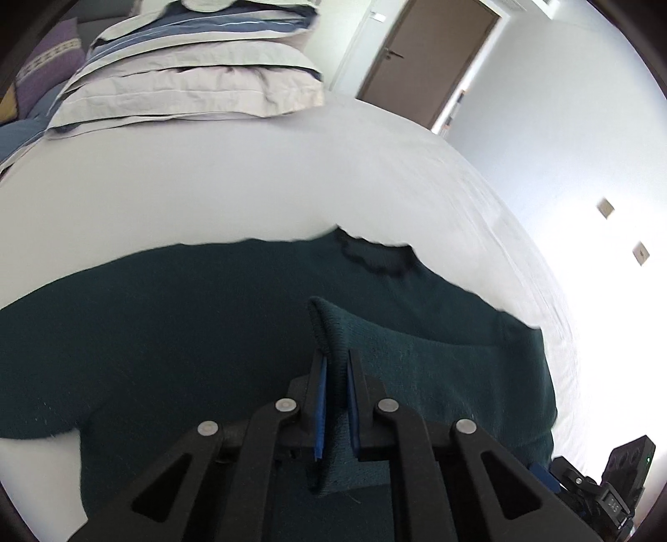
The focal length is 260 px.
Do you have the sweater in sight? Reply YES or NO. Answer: YES
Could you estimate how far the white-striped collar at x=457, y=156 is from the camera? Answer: I don't see a white-striped collar.
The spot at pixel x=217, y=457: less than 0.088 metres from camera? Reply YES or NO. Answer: YES
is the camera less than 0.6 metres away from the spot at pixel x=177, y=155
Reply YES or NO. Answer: YES
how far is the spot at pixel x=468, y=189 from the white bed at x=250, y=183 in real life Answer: 0.597 metres
